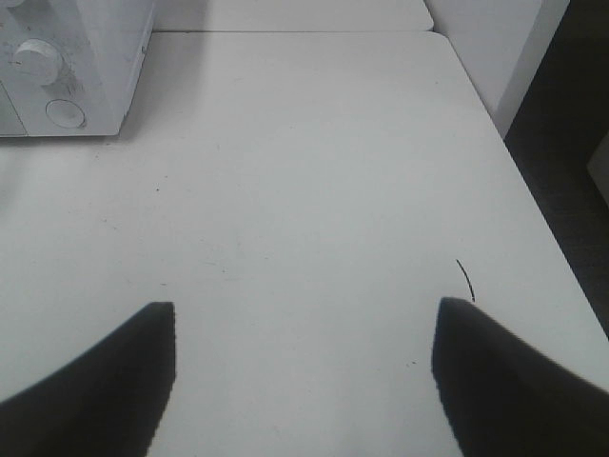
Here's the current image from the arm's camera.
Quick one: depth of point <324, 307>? I'd say 0.399 m.
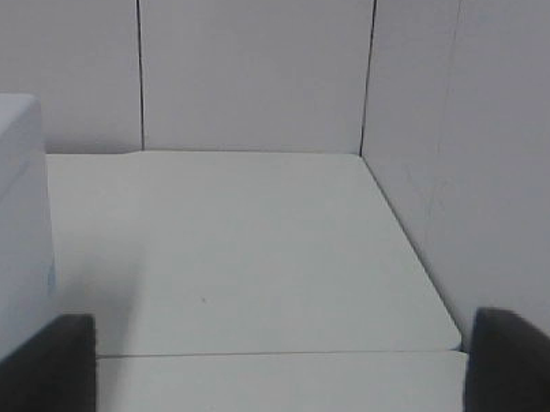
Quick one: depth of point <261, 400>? I'd say 0.625 m.
